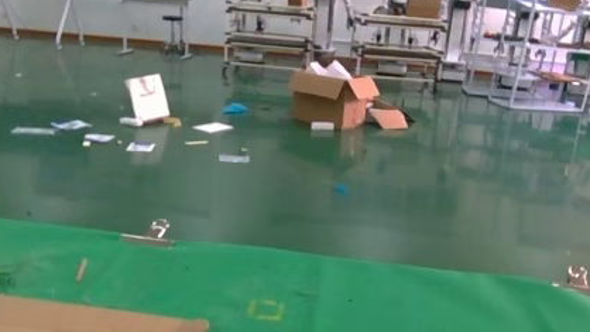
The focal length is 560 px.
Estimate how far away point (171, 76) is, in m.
5.506
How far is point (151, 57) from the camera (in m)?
5.998
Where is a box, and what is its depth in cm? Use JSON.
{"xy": [323, 99], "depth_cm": 425.6}
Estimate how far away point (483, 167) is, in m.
3.879
